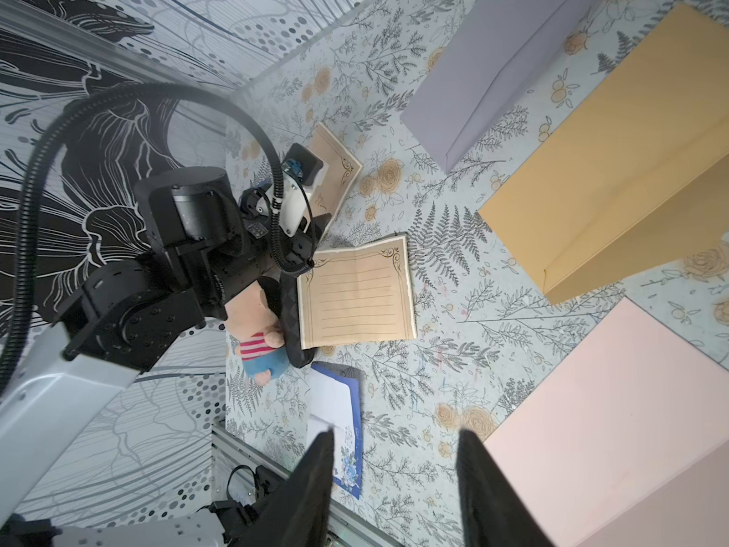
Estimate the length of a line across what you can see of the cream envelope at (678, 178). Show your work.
Real size ≈ 15.1 cm
Endpoints: (590, 94), (728, 226)
Apparent size = √((728 - 590)² + (226 - 94)²) = 191 px
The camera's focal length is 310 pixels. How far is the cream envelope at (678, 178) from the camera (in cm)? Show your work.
Depth = focal length × real size / apparent size = 310 × 15.1 / 191 = 24.5 cm
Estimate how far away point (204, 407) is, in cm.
74.1
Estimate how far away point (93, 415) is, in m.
0.254
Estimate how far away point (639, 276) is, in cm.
26.2
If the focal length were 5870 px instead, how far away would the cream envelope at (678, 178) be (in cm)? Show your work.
Depth = focal length × real size / apparent size = 5870 × 15.1 / 191 = 464.1 cm
